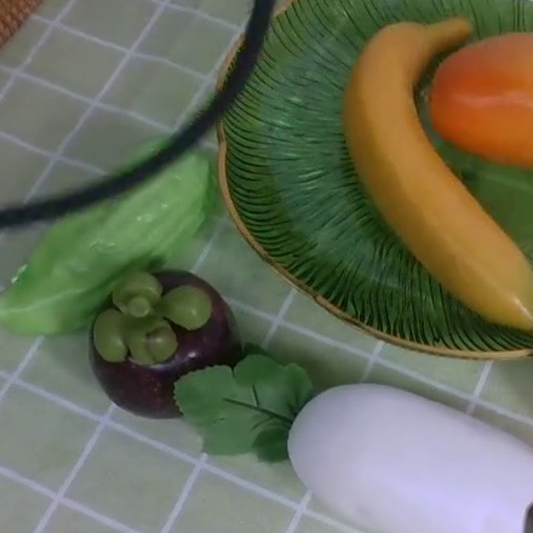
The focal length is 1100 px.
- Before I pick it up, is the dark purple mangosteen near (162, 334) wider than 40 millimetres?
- yes
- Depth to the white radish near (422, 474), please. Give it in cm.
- Roughly 41.8 centimetres.
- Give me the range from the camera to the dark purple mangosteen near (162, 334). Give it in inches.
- Close to 17.3 inches.
